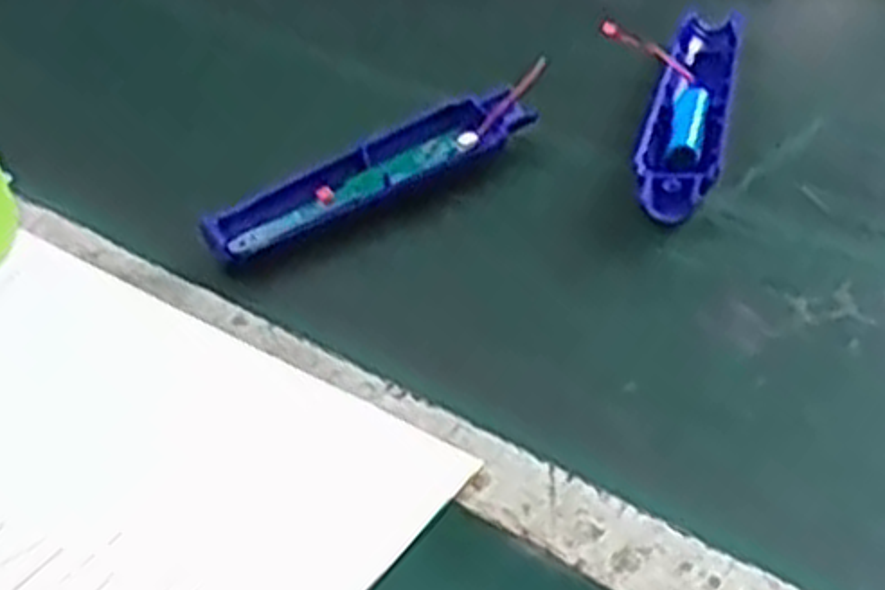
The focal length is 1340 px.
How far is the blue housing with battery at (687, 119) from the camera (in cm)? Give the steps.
Endpoints: (703, 17), (666, 227)
Actual size ≈ 10.6 cm
Apparent size = √((703 − 666)² + (227 − 17)²) = 213 px
Depth = focal length × actual size ÷ apparent size = 1340 × 10.6 ÷ 213 = 66.7 cm
